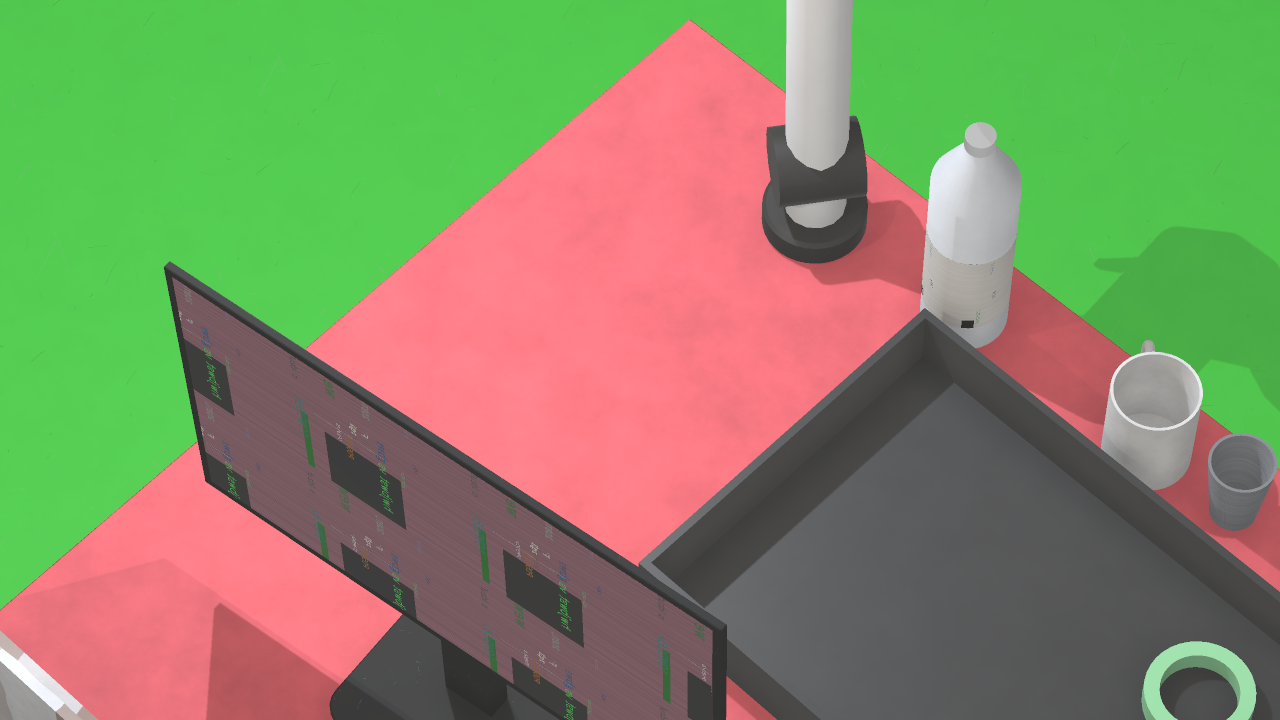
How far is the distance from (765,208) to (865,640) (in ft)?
1.595

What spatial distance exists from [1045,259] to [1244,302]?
0.825ft

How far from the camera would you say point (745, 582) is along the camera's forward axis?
13.653 feet

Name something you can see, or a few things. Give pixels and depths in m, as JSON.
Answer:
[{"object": "bottle", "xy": [972, 237], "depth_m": 4.129}]

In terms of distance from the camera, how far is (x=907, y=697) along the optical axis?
4.094 metres

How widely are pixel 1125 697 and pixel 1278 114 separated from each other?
5.165 ft

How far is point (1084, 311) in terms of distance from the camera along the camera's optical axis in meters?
5.337

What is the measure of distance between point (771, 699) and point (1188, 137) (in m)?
1.635

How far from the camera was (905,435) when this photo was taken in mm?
4246

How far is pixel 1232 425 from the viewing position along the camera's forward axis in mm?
5248

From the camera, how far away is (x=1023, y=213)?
5.414 metres

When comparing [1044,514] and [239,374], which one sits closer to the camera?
[239,374]

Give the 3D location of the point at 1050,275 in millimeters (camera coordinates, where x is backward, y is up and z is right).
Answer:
(-5365, 105, 510)

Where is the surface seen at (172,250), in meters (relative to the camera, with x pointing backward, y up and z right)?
(-5.401, 0.137, -0.585)

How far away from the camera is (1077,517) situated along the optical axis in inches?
165.16

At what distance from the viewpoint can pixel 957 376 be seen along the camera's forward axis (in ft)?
13.986
